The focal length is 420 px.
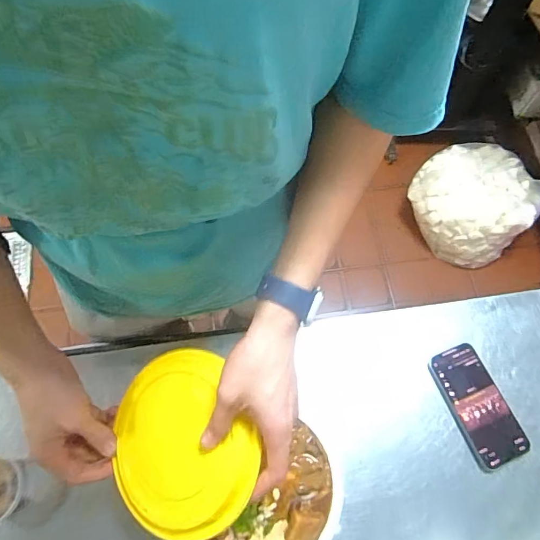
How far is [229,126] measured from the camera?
0.786 ft

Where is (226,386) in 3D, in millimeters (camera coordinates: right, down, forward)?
(-35, 94, 364)

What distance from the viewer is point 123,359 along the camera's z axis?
23.72 inches

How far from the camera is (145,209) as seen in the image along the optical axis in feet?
0.959

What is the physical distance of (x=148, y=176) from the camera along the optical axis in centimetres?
27.0

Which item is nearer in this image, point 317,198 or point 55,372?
point 317,198

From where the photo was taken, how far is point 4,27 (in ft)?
0.574

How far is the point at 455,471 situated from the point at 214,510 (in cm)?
31.6

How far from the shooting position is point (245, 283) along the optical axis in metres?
0.446

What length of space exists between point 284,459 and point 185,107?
0.983 ft

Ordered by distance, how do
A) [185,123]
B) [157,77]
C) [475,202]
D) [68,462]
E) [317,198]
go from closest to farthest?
[157,77] < [185,123] < [317,198] < [68,462] < [475,202]

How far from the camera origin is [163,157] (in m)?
0.261

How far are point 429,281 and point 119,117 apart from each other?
1.409 meters

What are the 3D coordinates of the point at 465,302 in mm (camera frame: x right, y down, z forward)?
(288, 42, 613)

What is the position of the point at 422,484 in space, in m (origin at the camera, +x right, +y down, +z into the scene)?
(0.189, 0.259, 0.541)

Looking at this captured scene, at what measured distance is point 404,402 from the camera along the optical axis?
58.1 centimetres

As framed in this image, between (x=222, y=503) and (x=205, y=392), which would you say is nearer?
(x=222, y=503)

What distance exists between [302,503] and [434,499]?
178mm

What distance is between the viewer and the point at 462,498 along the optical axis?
1.749 ft

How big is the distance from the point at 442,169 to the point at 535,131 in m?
0.482

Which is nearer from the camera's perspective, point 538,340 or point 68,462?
point 68,462

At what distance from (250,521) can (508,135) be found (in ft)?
5.475

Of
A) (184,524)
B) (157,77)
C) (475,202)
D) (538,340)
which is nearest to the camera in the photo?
(157,77)
